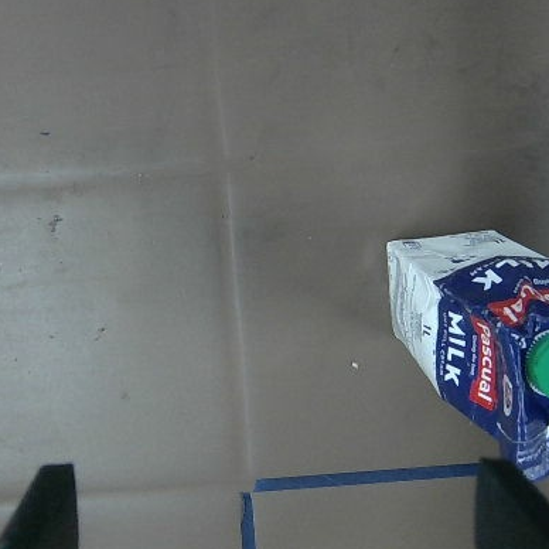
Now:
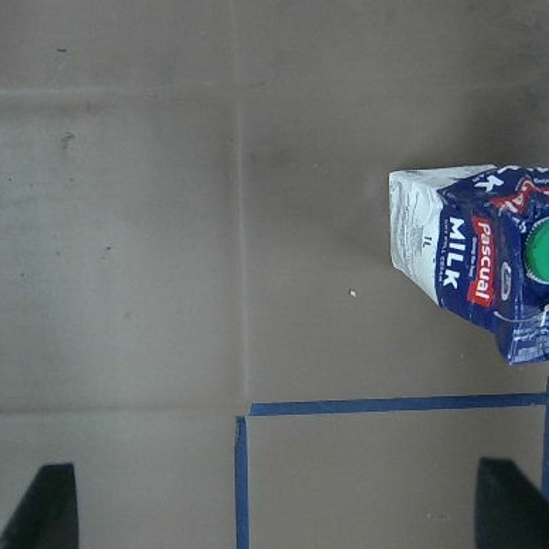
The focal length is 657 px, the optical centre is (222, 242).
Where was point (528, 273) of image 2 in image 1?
[530, 388]
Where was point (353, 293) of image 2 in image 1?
[355, 366]
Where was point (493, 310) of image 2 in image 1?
[496, 418]
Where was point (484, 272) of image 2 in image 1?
[486, 373]
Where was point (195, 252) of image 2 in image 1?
[191, 330]
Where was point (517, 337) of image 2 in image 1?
[521, 458]
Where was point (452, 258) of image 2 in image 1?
[452, 353]
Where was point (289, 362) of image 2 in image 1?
[292, 437]
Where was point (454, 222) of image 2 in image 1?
[453, 317]
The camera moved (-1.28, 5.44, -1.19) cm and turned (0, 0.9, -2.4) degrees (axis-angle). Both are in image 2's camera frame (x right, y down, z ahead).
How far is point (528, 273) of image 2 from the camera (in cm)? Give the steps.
Same point in image 1: (530, 388)
Lens distortion: small
Corrected for the turn = (530, 388) rotated by (0, -0.9, 2.4) degrees = (511, 399)
Shift in y = 399 - 273 = 126 px
Pixels from centre = 399 - 242 = 157 px
Depth = (focal length × move down - pixels from centre × move ahead) / shift = (657 × 5.44 - 157 × (-1.19)) / 126 = (3574.08 - (-186.83)) / 126 = 3760.91 / 126 = 29.8 cm
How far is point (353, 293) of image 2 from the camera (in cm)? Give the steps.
Same point in image 1: (355, 366)
Lens distortion: small
Corrected for the turn = (355, 366) rotated by (0, -0.9, 2.4) degrees = (339, 371)
Shift in y = 371 - 293 = 78 px
Pixels from centre = 371 - 242 = 129 px
Depth = (focal length × move down - pixels from centre × move ahead) / shift = (657 × 5.44 - 129 × (-1.19)) / 78 = (3574.08 - (-153.51)) / 78 = 3727.59 / 78 = 47.8 cm
